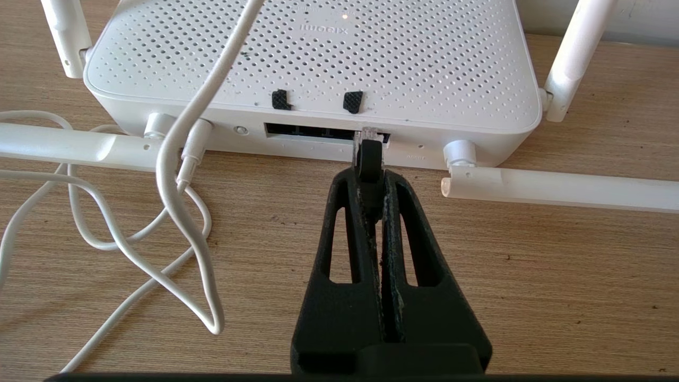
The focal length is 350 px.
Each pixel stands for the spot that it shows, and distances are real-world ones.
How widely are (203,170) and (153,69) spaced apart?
0.06 metres

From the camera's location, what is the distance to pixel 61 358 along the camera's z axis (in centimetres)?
14.9

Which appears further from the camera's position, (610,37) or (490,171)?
(610,37)

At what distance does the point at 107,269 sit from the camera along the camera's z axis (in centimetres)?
16.7

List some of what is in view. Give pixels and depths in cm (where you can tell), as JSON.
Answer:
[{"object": "black ethernet cable", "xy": [369, 159]}, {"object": "router", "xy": [318, 58], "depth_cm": 18.1}, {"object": "flat antenna", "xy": [556, 188], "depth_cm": 16.8}]

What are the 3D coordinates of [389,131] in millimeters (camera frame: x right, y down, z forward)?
(25, -32, 172)

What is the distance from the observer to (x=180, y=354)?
0.15 m

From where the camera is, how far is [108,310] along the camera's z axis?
0.16m

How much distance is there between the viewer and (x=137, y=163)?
0.16 m

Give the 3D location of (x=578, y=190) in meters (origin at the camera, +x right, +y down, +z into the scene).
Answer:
(0.117, -0.003, 0.168)

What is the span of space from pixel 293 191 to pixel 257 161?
0.03m

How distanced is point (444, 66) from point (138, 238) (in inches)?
6.90

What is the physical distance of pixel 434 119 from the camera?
0.546ft

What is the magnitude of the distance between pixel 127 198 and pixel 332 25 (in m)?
0.15

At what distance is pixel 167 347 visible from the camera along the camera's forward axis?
0.15m

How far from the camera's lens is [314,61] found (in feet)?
0.59

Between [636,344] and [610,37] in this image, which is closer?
[636,344]
